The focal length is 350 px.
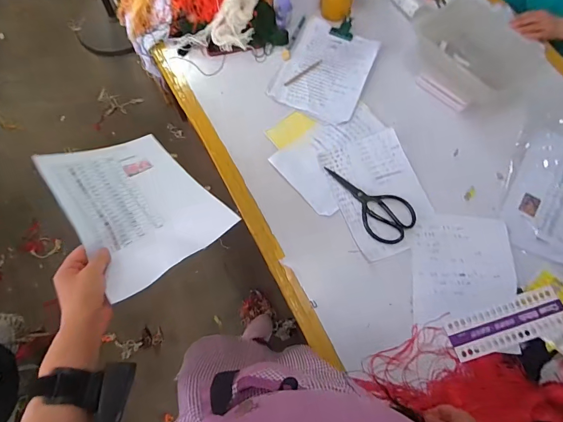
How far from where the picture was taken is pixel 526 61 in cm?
98.3

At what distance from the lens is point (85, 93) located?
1694mm

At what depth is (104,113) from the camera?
166.6 cm

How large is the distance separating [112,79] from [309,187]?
1380mm

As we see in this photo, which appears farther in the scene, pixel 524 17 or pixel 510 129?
pixel 524 17

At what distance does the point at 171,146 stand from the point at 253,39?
2.556 ft

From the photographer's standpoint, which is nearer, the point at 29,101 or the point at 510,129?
the point at 510,129

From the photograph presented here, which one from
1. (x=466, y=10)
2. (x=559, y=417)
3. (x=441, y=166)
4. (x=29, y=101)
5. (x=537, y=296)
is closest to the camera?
(x=559, y=417)

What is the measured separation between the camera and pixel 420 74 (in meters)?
0.997

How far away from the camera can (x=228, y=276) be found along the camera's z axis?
1.454m

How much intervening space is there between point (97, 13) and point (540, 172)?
6.764 feet

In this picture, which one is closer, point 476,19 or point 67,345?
point 67,345

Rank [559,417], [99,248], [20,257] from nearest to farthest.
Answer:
[99,248] < [559,417] < [20,257]

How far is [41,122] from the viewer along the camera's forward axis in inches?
63.50

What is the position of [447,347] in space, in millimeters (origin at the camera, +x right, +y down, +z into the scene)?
(343, 283, 750)

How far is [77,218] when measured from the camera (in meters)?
0.506

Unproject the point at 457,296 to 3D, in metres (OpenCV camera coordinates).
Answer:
(0.378, 0.185, 0.779)

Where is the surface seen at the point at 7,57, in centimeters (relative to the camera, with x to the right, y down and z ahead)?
(-140.9, -78.8, 175.5)

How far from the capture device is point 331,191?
871 millimetres

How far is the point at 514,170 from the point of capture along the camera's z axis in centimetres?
92.8

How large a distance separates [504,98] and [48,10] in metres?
2.177

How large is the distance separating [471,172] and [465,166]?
0.021 metres

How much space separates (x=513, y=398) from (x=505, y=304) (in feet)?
0.613
